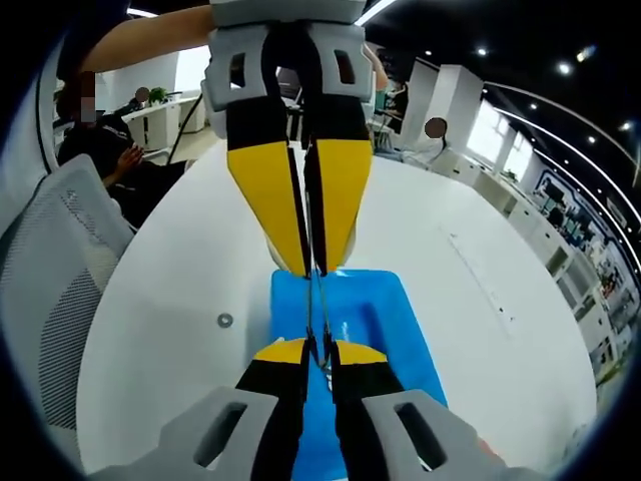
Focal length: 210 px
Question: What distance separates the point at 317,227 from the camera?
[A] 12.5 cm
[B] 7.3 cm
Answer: B

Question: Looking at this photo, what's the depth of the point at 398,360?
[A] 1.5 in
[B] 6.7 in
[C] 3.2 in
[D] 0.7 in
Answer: B

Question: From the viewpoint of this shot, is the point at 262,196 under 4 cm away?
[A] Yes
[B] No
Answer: B

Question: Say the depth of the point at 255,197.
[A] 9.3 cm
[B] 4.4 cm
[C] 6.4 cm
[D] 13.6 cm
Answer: C

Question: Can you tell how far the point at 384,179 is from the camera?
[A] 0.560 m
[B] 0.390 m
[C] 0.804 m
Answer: A

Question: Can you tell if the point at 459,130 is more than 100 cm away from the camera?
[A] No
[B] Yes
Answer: B

